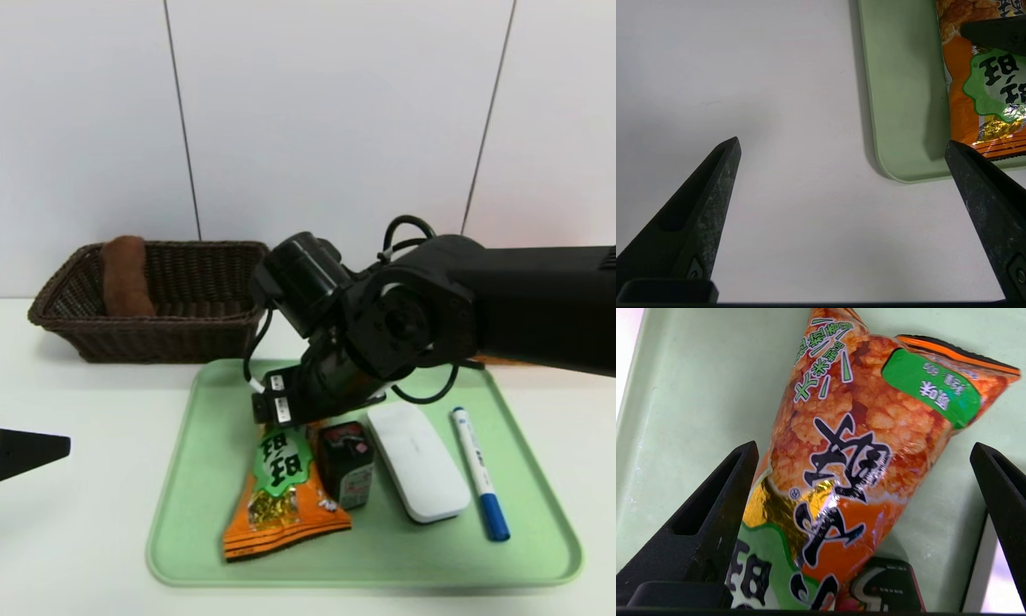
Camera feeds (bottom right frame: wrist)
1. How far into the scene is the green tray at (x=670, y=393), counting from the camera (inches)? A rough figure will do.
7 in.
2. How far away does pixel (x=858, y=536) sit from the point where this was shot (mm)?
104 mm.
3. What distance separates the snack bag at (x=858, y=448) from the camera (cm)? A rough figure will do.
10 cm.
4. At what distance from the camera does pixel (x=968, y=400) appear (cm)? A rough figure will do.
11 cm.
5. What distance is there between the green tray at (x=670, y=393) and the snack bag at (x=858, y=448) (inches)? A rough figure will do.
5 in.
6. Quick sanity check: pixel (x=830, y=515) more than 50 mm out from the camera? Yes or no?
Yes.
